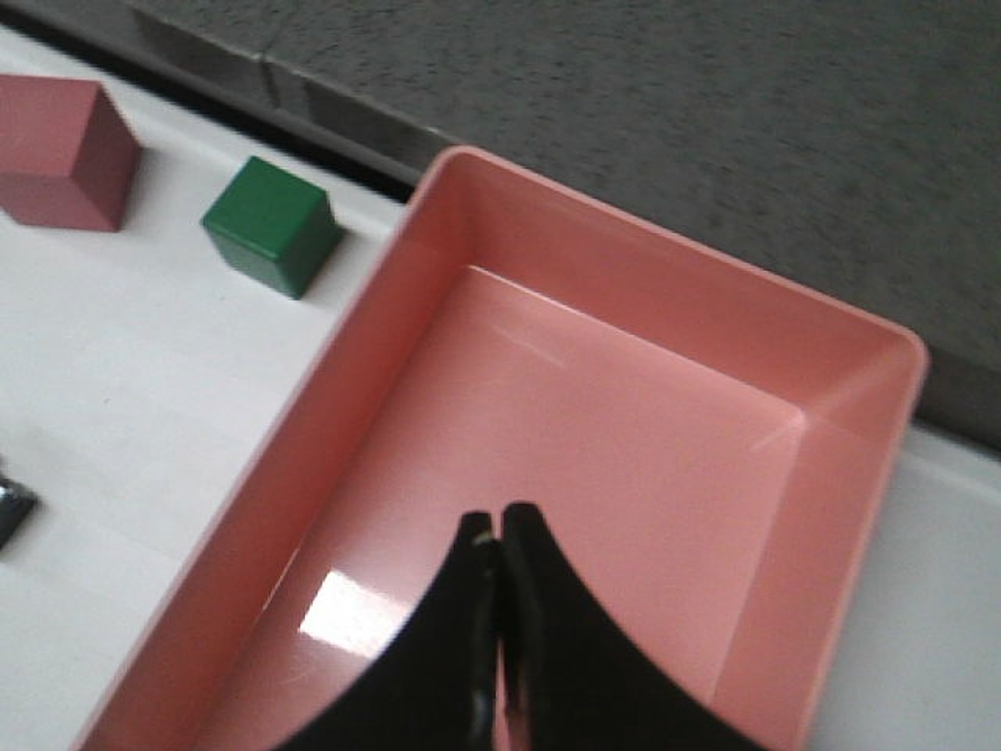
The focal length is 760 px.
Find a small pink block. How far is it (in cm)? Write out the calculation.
Position in the image: (71, 149)
Opposite edges: (62, 226), (72, 81)
Size in pixels = sqrt((72 - 62)^2 + (226 - 81)^2) = 145 px
Physical size: about 8.1 cm
Depth = focal length * physical size / size in pixels = 760 * 8.1 / 145 = 42.5 cm
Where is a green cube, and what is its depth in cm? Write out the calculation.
Position in the image: (272, 227)
Opposite edges: (242, 271), (303, 180)
Size in pixels = sqrt((303 - 242)^2 + (271 - 180)^2) = 110 px
Physical size: about 6.2 cm
Depth = focal length * physical size / size in pixels = 760 * 6.2 / 110 = 42.8 cm
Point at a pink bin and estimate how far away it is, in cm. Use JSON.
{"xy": [696, 413], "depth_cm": 42.3}
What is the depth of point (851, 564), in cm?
30.0
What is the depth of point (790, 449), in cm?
40.4
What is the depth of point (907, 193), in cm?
37.4
